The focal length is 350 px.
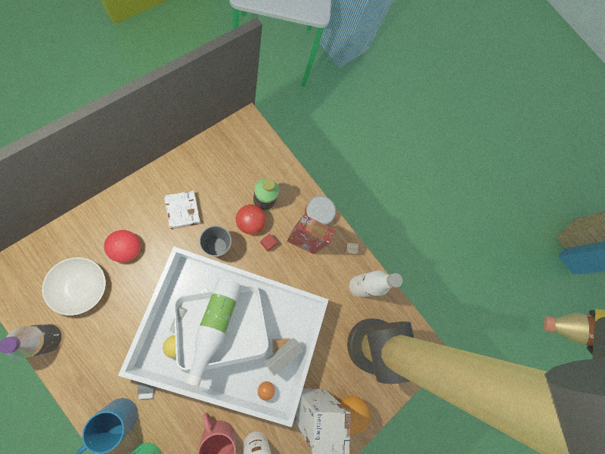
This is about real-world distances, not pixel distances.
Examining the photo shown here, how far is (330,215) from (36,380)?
1.415m

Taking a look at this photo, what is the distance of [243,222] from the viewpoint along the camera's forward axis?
883 millimetres

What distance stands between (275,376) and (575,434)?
701 mm

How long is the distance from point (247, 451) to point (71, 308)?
0.519 m

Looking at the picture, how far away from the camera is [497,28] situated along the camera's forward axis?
2335mm

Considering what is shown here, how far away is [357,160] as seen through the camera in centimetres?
191.8

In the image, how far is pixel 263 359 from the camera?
2.890 ft

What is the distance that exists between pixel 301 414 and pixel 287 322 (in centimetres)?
21.5

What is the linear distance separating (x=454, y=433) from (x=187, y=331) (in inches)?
60.32

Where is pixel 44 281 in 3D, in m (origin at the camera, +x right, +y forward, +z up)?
(-0.590, 0.794, -0.124)

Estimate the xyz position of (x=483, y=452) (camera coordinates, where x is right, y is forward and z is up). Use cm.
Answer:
(88.4, 169.4, -109.8)

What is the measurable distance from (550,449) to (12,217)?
98.2 cm

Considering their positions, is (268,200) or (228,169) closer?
(268,200)

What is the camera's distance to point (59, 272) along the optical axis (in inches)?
32.29

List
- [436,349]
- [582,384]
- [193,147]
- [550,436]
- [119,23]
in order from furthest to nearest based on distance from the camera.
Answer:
[119,23] → [193,147] → [436,349] → [550,436] → [582,384]

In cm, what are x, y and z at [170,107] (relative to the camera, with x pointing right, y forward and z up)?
(-30.0, 79.0, 27.3)

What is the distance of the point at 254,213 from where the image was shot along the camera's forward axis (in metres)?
0.888

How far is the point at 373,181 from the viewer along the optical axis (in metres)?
1.909

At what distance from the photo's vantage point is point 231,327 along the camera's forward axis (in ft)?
2.767

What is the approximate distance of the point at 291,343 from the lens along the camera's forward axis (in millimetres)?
845

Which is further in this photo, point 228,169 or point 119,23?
point 119,23

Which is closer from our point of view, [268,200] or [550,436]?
[550,436]

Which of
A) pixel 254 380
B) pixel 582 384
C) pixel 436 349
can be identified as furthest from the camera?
pixel 254 380
